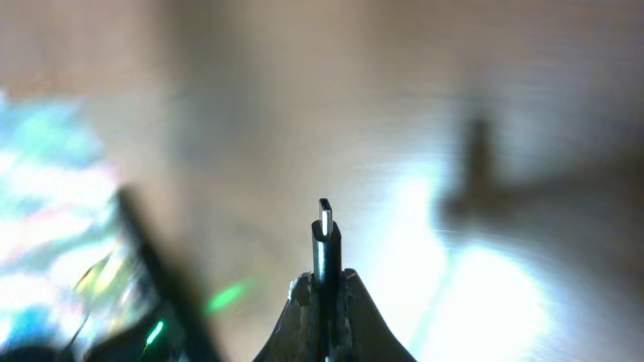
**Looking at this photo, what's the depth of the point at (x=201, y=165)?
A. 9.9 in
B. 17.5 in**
A.

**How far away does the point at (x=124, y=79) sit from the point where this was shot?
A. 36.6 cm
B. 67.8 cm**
A.

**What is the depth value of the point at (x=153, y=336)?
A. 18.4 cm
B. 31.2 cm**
B.

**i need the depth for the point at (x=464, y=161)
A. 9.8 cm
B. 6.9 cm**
A.

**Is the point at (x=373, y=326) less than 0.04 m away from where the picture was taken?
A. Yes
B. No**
B.

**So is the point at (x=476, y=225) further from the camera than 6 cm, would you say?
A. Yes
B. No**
A.

